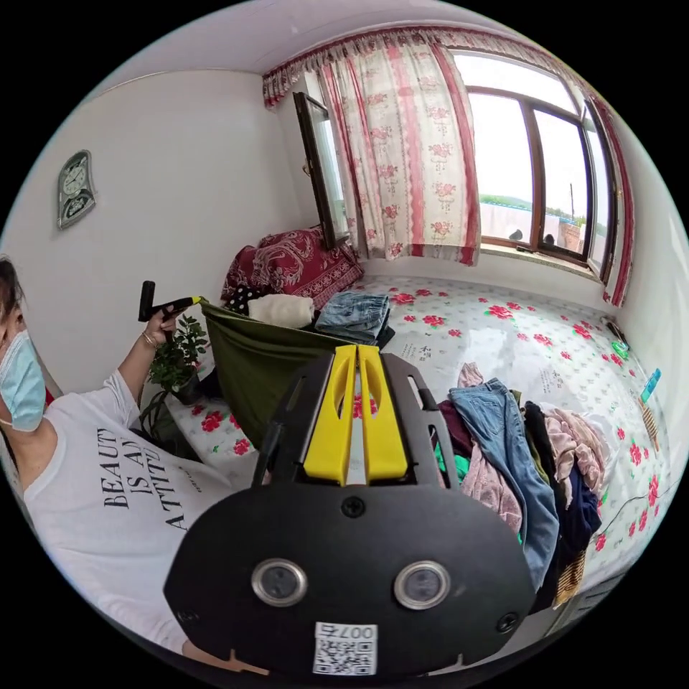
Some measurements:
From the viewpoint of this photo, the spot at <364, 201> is 1.59 meters away.
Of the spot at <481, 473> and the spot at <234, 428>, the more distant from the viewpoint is the spot at <234, 428>.
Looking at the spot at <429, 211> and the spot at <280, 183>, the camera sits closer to the spot at <429, 211>.
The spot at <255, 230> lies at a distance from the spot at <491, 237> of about 2.35 meters.
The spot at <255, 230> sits 1.66 meters from the camera.
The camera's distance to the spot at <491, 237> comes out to 1.49 meters.
